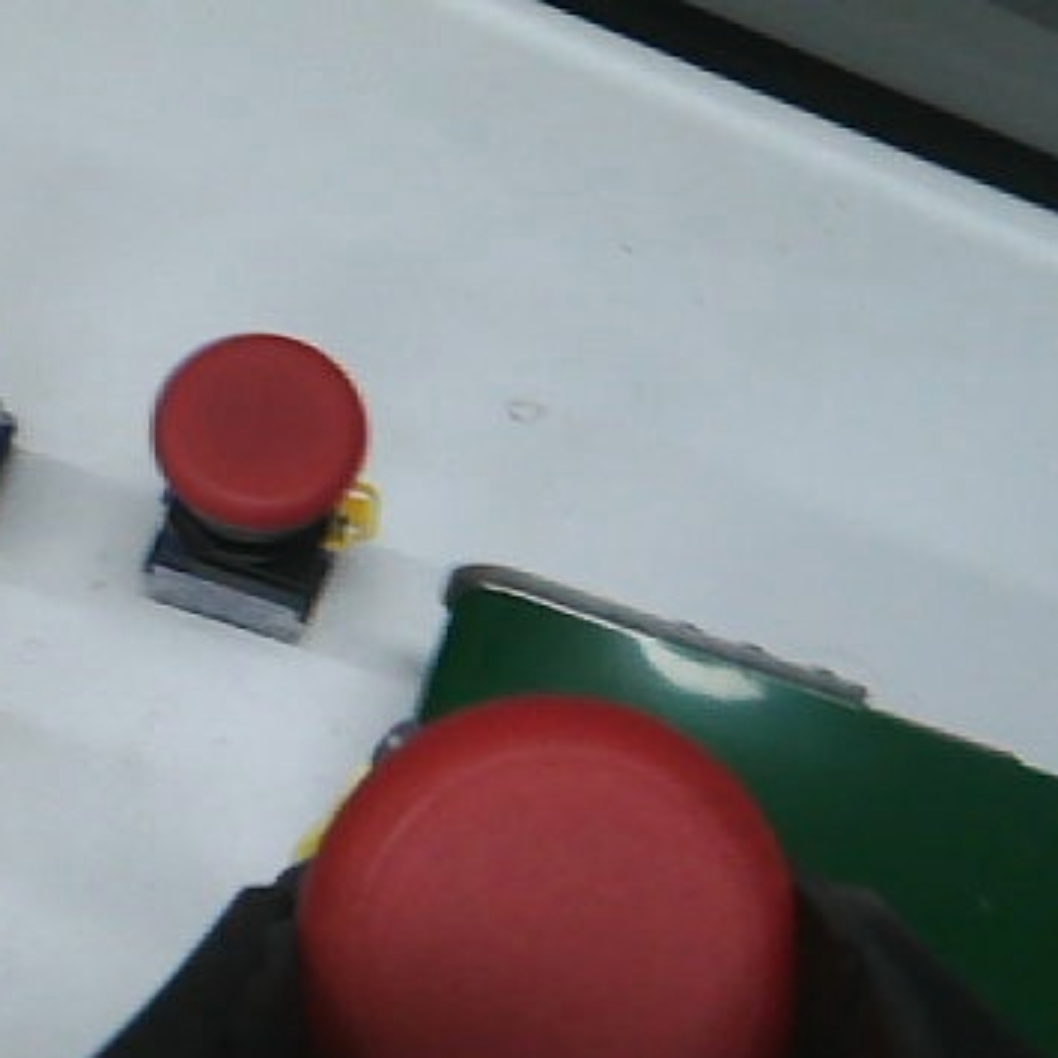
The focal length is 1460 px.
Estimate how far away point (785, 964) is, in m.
0.115
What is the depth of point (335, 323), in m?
0.353
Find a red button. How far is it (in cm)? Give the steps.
Location: (546, 910)
Opposite edges: (305, 965), (791, 965)
Apparent size = 791 - 305 = 486 px
Physical size ≈ 3.8 cm
Distance = focal length · physical size / apparent size = 1460 · 3.8 / 486 = 11.4 cm
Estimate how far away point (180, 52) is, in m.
0.366
